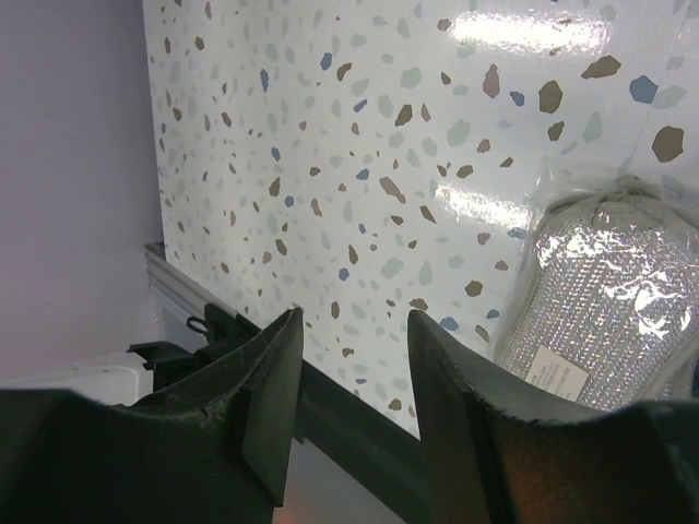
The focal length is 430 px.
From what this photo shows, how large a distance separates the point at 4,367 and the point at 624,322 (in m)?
0.788

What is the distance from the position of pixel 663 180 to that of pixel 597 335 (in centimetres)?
9.7

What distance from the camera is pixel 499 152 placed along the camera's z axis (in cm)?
29.6

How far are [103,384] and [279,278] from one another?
0.209 m

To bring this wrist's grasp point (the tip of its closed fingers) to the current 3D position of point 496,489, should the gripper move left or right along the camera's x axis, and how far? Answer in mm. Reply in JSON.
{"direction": "right", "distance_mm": 21}

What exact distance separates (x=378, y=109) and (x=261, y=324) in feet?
1.064

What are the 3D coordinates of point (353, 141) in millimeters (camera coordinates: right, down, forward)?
(-4, -112, 378)

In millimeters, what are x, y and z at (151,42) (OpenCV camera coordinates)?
(-271, -297, 556)

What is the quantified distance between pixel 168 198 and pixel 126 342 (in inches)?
11.81

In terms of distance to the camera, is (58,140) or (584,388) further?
(58,140)

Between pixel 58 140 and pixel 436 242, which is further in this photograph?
pixel 58 140

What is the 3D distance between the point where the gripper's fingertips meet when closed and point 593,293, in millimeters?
146

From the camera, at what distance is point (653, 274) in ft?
0.669

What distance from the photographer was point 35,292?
62.4 centimetres

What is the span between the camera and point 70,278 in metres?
0.655

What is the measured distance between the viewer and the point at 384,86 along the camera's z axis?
13.47 inches

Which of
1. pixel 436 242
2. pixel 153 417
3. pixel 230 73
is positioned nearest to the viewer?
pixel 153 417

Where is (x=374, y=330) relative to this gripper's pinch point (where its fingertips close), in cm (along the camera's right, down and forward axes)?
(1.7, 4.3, 27.5)

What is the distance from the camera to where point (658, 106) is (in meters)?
0.232

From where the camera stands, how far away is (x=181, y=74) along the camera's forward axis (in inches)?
20.84

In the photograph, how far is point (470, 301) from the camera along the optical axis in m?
0.343

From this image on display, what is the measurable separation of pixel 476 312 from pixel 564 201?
0.126m

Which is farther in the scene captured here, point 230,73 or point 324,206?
point 230,73

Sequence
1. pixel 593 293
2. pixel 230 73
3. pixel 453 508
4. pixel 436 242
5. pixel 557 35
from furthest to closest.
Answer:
pixel 230 73
pixel 436 242
pixel 557 35
pixel 593 293
pixel 453 508

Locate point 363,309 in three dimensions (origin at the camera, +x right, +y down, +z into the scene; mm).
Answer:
(5, 40, 427)

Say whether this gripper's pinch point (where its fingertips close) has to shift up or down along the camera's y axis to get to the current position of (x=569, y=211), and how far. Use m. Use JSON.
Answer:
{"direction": "up", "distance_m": 0.049}

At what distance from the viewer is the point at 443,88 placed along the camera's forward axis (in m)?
0.310
